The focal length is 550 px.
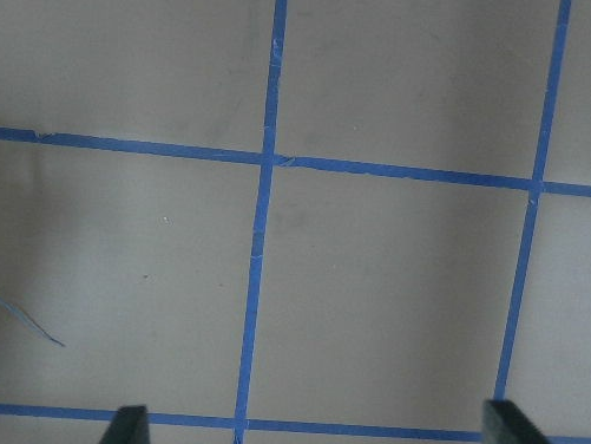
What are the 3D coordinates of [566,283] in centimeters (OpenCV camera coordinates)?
(24.7, 5.6, 51.2)

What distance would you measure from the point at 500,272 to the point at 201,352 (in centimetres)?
27.8

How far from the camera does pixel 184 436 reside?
0.49 metres

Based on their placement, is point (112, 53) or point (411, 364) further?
point (411, 364)

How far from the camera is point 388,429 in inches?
20.32

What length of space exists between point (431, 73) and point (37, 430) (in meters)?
0.46

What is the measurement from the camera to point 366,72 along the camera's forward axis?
460 millimetres

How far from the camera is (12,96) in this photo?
16.99 inches

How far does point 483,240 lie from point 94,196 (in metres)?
0.34

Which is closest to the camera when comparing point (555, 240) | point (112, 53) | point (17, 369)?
point (112, 53)

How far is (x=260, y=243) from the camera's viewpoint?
474 mm

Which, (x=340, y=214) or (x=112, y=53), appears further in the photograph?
(x=340, y=214)

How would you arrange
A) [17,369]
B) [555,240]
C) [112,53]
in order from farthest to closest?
[555,240], [17,369], [112,53]

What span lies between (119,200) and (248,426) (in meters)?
0.23

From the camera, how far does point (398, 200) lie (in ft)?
1.58

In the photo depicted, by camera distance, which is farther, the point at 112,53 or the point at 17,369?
the point at 17,369

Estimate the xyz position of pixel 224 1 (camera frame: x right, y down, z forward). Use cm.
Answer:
(-5.7, -17.7, 43.8)

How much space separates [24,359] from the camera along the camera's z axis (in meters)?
0.47

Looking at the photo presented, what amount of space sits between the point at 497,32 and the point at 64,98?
0.36 metres

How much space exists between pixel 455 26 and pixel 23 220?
39.6 centimetres

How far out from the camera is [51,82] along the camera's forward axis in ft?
1.42

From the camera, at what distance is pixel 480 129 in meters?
0.48

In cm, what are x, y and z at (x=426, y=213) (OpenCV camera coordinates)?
(11.4, -0.8, 48.6)
